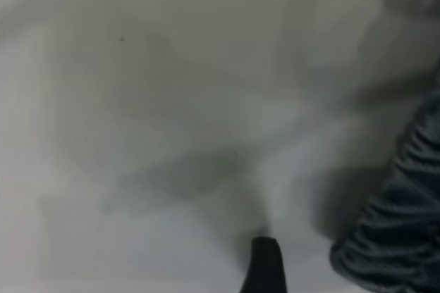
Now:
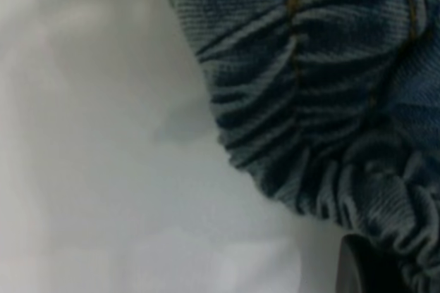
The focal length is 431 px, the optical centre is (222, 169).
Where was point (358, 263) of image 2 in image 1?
on the gripper
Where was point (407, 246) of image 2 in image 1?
moved
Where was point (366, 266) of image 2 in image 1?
on the gripper
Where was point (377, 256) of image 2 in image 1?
on the gripper
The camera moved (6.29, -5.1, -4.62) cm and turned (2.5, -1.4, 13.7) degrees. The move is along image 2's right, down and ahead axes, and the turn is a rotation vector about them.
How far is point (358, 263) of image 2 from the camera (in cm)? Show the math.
In image 1: it moves with the camera, so can't triangulate
Depth by eye ≈ 10.9 cm
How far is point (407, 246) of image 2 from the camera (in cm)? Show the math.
In image 1: it moved, so can't triangulate
Depth by eye ≈ 11.0 cm
